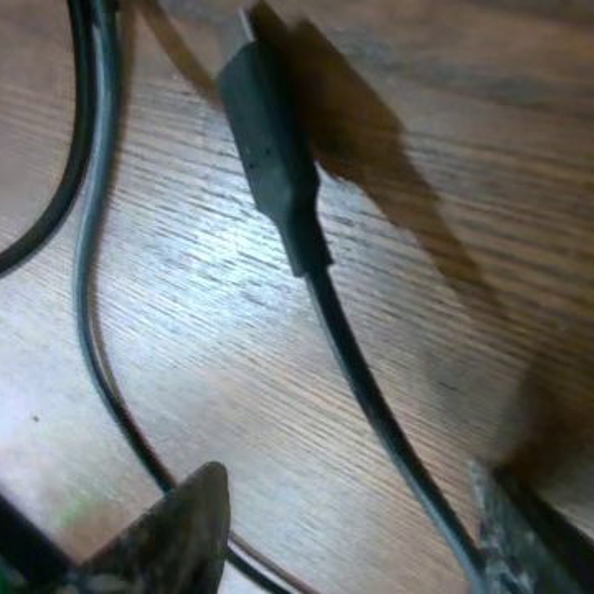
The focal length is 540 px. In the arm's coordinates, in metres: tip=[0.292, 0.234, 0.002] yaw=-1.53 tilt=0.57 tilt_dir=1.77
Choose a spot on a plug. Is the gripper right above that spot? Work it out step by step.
Plug: pixel (254, 93)
Where the gripper would land: (402, 438)
Offset right in the picture ≈ -0.024 m
Offset up in the picture ≈ 0.064 m
Picture right, in the arm's axes = (cos(yaw), sin(yaw)) = (cos(-1.53), sin(-1.53)) = (0.041, -0.999)
Picture up, in the arm's axes = (-sin(yaw), cos(yaw)) = (0.999, 0.041)
Move = offset right × picture right + offset up × picture up = -0.024 × (0.041, -0.999) + 0.064 × (0.999, 0.041) = (0.063, 0.027) m
Goal = tip + move = (0.292, 0.234) + (0.063, 0.027) = (0.355, 0.261) m
Length of the move = √(0.063² + 0.027²) = 0.069 m
Lined up (within 0.02 m)? 0.069 ≥ 0.02, so no
